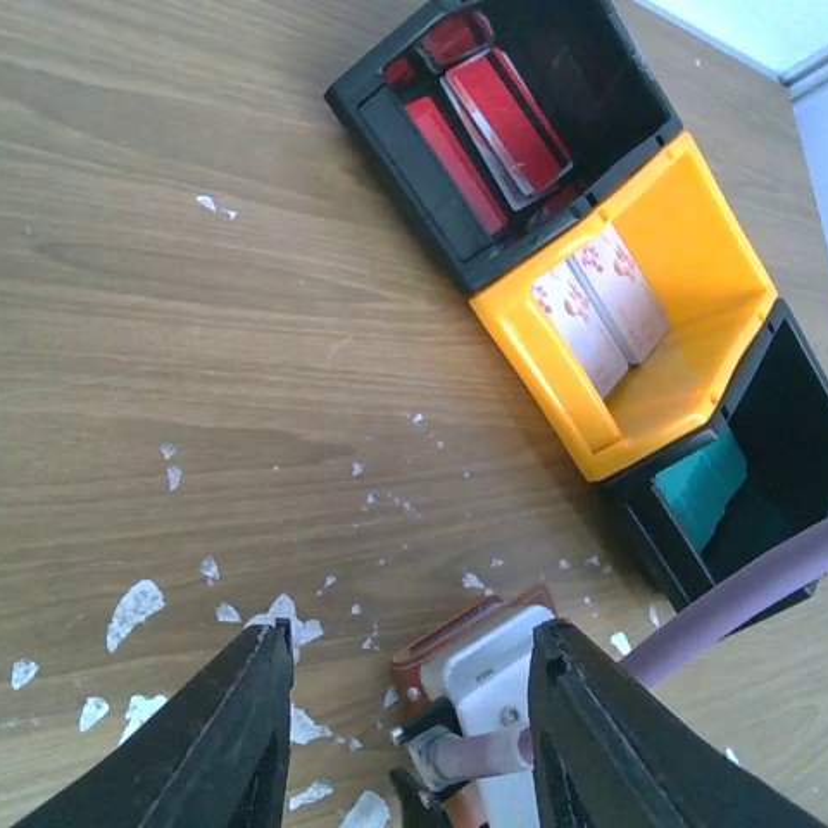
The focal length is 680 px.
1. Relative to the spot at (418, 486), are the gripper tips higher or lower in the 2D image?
Lower
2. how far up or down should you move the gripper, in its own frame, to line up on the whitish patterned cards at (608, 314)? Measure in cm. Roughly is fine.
Down by 5cm
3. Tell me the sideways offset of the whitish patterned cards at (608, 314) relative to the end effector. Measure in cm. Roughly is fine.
Right by 13cm
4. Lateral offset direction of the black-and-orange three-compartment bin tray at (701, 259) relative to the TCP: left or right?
Right
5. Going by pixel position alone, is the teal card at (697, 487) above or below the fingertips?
Above
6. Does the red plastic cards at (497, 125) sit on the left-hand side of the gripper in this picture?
Nope
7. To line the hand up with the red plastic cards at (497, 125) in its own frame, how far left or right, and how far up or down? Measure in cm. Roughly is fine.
Right by 6cm; up by 6cm
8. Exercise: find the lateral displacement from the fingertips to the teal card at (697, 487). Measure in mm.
Right by 193mm
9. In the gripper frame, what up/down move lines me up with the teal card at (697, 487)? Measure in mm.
Down by 159mm
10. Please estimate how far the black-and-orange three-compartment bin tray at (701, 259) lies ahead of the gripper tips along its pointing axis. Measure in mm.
361mm
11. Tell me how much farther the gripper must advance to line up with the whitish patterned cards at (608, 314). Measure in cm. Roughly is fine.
35cm
